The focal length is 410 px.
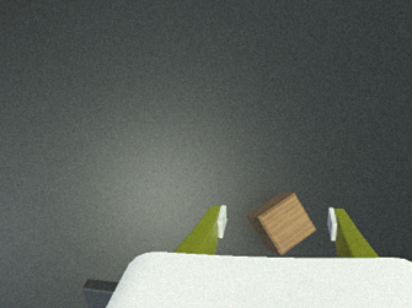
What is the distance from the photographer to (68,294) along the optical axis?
0.795 ft

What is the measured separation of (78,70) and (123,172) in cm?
7.3

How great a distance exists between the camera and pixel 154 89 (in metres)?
0.266

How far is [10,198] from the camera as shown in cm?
24.2

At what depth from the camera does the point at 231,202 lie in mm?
268

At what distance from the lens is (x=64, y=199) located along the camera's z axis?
0.815 feet

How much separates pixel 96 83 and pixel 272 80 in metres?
0.120

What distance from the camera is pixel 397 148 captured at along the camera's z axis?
296mm

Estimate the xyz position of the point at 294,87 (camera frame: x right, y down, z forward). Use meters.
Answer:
(0.062, -0.047, 0.284)

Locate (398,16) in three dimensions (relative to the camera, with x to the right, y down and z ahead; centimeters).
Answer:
(16.2, -11.9, 31.0)

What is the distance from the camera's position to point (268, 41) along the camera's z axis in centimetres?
28.4

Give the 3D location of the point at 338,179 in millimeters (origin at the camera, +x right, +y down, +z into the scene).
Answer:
(95, 19, 283)

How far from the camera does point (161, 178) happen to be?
261mm

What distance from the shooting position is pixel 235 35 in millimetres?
280
